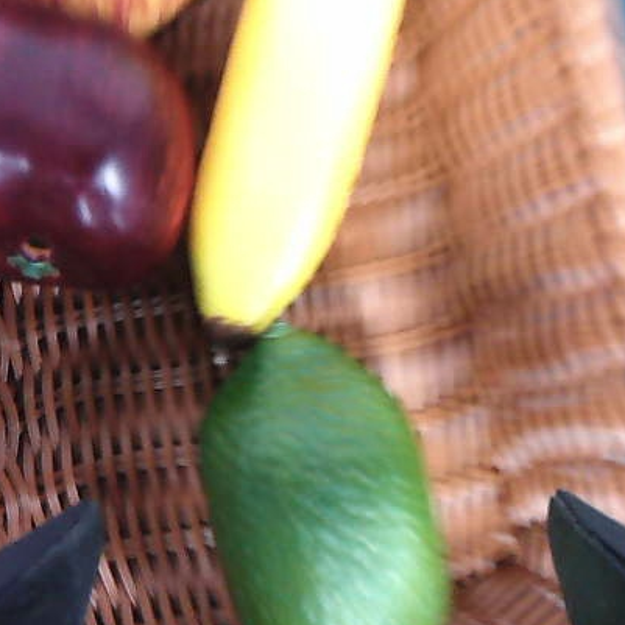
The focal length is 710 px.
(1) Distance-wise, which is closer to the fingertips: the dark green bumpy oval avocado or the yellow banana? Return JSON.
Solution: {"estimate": "dark green bumpy oval avocado"}
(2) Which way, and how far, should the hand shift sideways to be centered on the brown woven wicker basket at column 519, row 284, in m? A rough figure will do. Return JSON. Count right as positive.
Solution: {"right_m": 0.05}
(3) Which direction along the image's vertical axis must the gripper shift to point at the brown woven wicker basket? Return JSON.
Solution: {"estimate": "up"}
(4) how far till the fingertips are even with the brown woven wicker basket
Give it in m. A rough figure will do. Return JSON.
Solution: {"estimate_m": 0.08}
